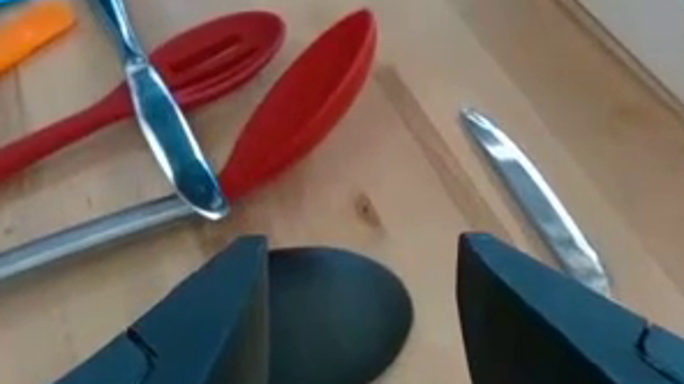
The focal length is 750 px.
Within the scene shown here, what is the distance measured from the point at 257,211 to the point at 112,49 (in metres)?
0.134

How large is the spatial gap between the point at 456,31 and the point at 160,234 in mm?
177

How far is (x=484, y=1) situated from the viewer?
0.387m

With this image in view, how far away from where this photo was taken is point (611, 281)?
0.305 meters

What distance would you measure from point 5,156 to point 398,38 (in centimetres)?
20.0

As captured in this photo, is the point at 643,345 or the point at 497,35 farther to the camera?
the point at 497,35

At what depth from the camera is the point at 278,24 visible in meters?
0.370

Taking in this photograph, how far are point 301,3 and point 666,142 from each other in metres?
0.193

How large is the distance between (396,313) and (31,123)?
211mm

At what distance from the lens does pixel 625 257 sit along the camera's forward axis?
30.9 cm

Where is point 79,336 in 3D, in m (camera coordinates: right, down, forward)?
(-0.110, 0.060, 0.313)

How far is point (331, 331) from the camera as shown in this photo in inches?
11.42

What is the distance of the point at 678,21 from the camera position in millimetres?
309

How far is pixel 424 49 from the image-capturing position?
37.4 cm

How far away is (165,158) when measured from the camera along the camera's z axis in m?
0.321

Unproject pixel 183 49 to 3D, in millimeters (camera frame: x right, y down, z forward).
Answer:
(-80, -72, 373)

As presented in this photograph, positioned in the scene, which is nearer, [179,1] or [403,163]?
[403,163]

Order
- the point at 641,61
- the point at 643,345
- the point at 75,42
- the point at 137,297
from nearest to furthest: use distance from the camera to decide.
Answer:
1. the point at 643,345
2. the point at 137,297
3. the point at 641,61
4. the point at 75,42

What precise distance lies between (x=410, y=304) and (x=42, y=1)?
0.911ft

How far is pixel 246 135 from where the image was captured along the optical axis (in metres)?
0.344

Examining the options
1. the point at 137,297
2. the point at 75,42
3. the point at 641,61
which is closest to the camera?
the point at 137,297

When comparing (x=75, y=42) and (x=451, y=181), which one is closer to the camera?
(x=451, y=181)

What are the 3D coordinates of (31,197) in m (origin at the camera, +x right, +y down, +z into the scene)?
(-0.148, 0.002, 0.351)
